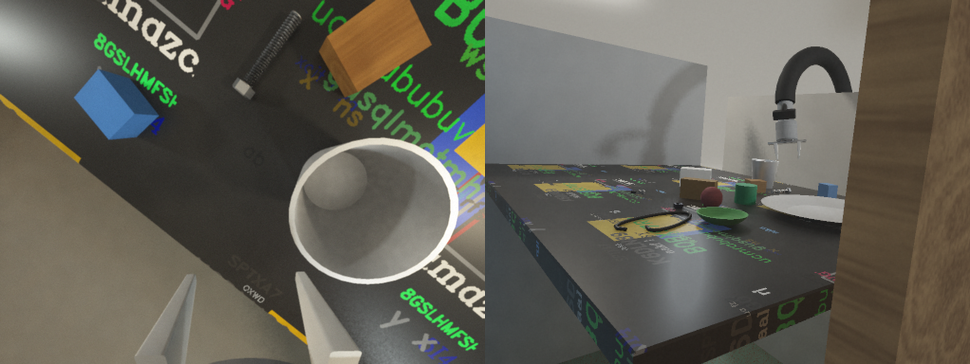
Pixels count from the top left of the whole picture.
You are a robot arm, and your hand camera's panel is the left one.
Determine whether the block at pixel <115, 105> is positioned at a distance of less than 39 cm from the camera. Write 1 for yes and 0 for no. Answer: 1
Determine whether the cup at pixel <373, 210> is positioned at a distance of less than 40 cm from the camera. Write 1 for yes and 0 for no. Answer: 1
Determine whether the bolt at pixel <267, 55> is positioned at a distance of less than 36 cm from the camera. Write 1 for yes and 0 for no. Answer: 1
